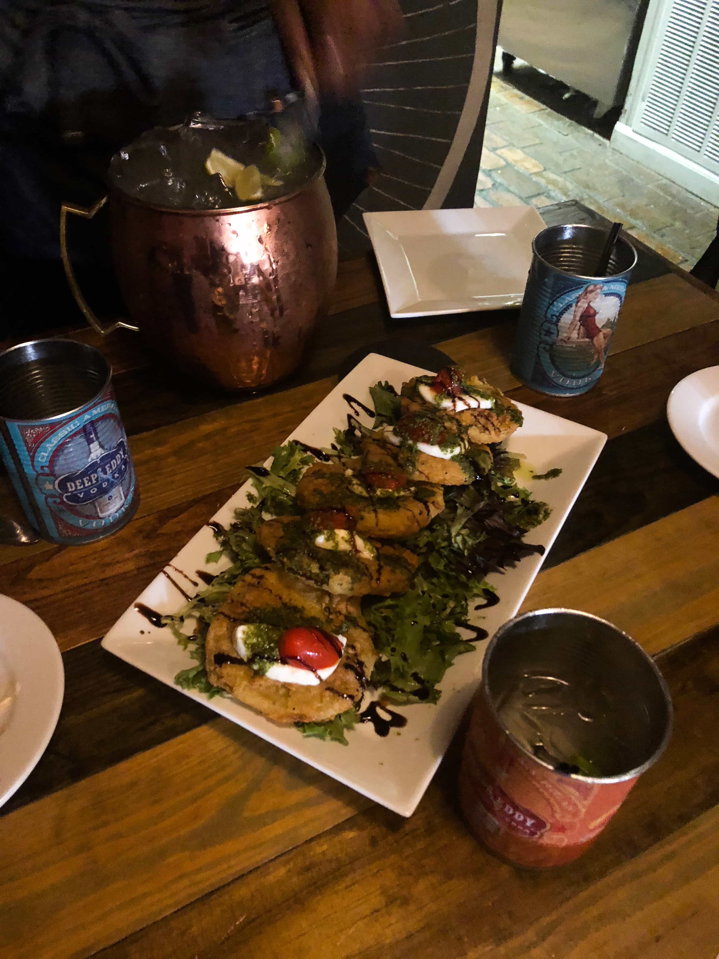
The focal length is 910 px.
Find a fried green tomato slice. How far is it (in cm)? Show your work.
Pixel: (288, 613)
Edge pixels: (219, 611), (364, 687)
Size in pixels = sqrt((364 - 219)**2 + (687 - 611)**2) = 164 px
Actual size ~ 9.1 cm
Distance = focal length * actual size / size in pixels = 910 * 9.1 / 164 = 50.5 cm
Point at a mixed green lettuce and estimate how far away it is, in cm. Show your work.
Pixel: (392, 618)
Edge pixels: (165, 618), (547, 515)
Size in pixels = sqrt((547 - 165)**2 + (618 - 515)**2) = 396 px
Actual size ~ 24.7 cm
Distance = focal length * actual size / size in pixels = 910 * 24.7 / 396 = 56.8 cm
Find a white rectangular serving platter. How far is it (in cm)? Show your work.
Pixel: (425, 725)
Edge pixels: (241, 725), (582, 426)
Size in pixels = sqrt((582 - 241)**2 + (725 - 426)**2) = 454 px
Actual size ~ 25.4 cm
Distance = focal length * actual size / size in pixels = 910 * 25.4 / 454 = 50.9 cm
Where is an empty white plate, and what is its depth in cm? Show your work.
Pixel: (454, 258)
Edge pixels: (380, 264), (531, 250)
Size in pixels = sqrt((531 - 380)**2 + (264 - 250)**2) = 152 px
Actual size ~ 14.2 cm
Distance = focal length * actual size / size in pixels = 910 * 14.2 / 152 = 85.0 cm
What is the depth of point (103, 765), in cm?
48.6
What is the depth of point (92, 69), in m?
0.792
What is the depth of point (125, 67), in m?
0.800
